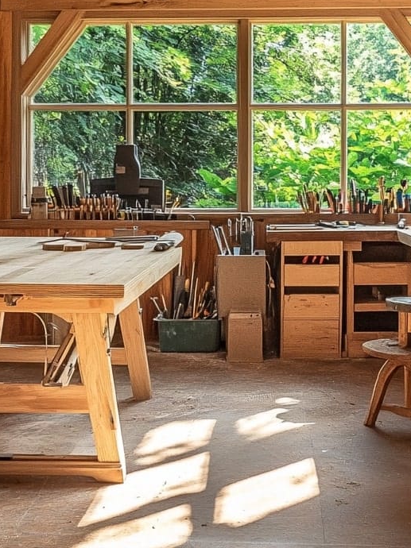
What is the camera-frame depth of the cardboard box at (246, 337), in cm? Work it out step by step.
Opposite edges: (244, 312), (244, 363)
True span across the line of sight ≈ 37.0 cm
Span in the image = 363 - 312 = 51 px
Focal length ≈ 790 px
Depth = focal length · true span / span in the image = 790 · 37.0 / 51 = 573.1 cm
